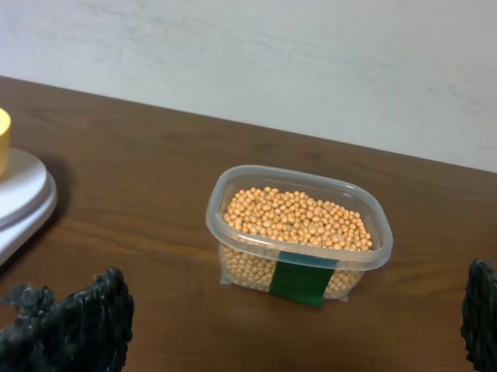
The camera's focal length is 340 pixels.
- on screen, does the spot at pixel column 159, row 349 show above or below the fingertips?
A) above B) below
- B
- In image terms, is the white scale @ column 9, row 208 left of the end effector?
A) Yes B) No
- A
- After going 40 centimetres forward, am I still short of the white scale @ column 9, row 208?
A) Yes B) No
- B
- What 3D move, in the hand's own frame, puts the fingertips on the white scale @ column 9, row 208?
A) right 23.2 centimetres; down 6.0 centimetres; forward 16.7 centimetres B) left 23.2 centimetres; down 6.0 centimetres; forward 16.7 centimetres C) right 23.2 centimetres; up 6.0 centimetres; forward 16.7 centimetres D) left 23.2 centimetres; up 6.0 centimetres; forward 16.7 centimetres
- B
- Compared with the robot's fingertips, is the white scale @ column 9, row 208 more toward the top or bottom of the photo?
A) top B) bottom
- A
